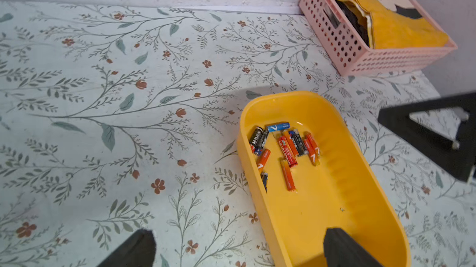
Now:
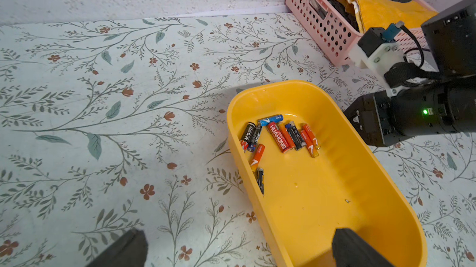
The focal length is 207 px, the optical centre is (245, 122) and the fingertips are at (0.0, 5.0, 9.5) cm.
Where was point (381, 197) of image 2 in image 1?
[373, 208]
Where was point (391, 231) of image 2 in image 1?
[379, 240]
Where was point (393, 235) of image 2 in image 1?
[381, 244]
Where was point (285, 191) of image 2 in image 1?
[286, 196]
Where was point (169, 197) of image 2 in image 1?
[178, 192]
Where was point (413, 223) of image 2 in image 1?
[399, 234]
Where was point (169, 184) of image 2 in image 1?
[179, 181]
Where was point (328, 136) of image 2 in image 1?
[330, 148]
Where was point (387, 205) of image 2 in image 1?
[378, 216]
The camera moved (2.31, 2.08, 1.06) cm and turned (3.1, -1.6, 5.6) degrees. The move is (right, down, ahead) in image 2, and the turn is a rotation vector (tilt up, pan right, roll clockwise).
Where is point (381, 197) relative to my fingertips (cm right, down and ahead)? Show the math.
Same point in image 1: (373, 208)
Lens distortion: small, but non-square pixels can throw off triangulation
Estimated depth: about 24.7 cm
Right of the camera: about 16.4 cm
Down from the camera: about 8.4 cm
Offset = (right, down, depth) - fingertips = (16.4, 8.4, 24.7) - (0.0, 5.0, 9.5) = (16.4, 3.4, 15.2) cm
Between the fingers? no
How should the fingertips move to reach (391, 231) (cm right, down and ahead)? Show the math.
Same point in image 1: (379, 240)
Lens distortion: small
Corrected for the turn = (379, 240) rotated by (-3.1, 1.6, -5.6) degrees = (404, 243)
Parallax in x = 404 - 391 = 13 px
Pixels from centre = 404 - 245 = 159 px
Depth = (focal length * move right - pixels from centre * move ahead) / parallax = (207 * 2.31 - 159 * 1.06) / 13 = (478.17 - 168.54) / 13 = 309.63 / 13 = 23.8 cm
Right of the camera: about 17.0 cm
Down from the camera: about 11.8 cm
Offset = (right, down, depth) - fingertips = (17.0, 11.8, 23.8) - (0.0, 5.0, 9.5) = (17.0, 6.8, 14.3) cm
Between the fingers? no
